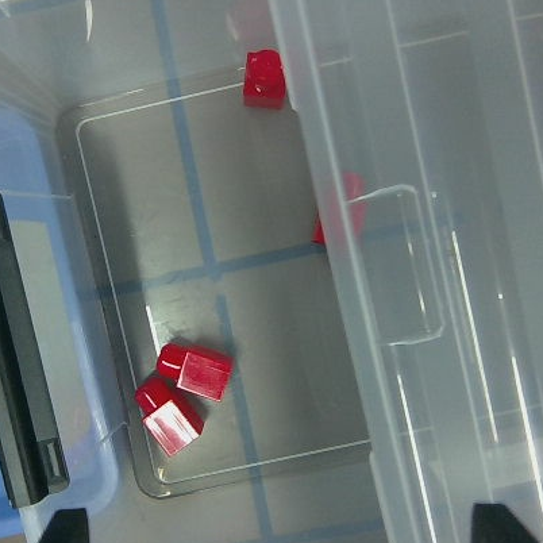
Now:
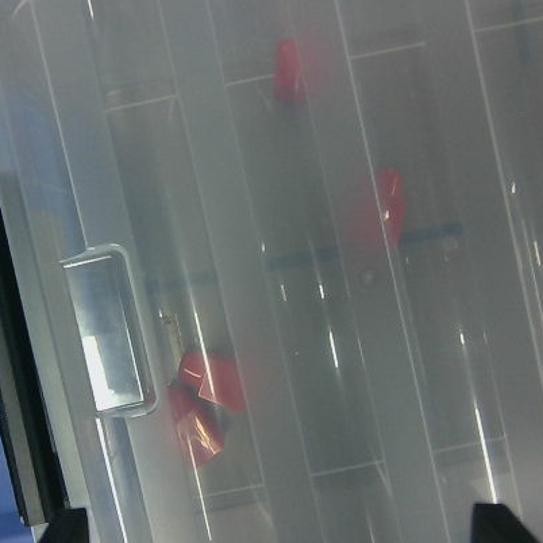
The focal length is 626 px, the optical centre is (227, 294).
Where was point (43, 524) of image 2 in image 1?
[30, 508]
